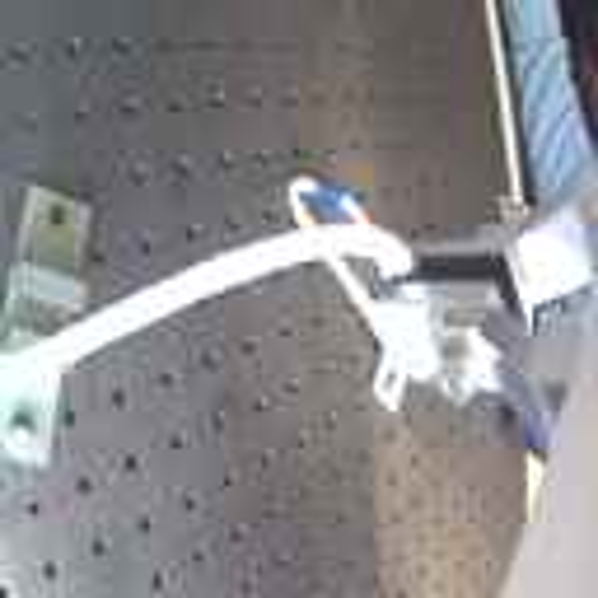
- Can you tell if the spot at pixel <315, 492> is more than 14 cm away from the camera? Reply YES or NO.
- YES
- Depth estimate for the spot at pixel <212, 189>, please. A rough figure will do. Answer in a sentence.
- Along the camera's viewing axis, the spot at pixel <212, 189> is 24 cm out.
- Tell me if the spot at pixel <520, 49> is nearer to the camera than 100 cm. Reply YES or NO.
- YES
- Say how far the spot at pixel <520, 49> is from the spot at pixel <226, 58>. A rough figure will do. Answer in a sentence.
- As the crow flies, the spot at pixel <520, 49> to the spot at pixel <226, 58> is 36 cm.
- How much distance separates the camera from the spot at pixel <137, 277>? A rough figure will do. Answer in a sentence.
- The scene depth at the spot at pixel <137, 277> is 22 cm.
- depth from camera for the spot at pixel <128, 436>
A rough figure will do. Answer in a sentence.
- From the lens, the spot at pixel <128, 436> is about 22 cm away.
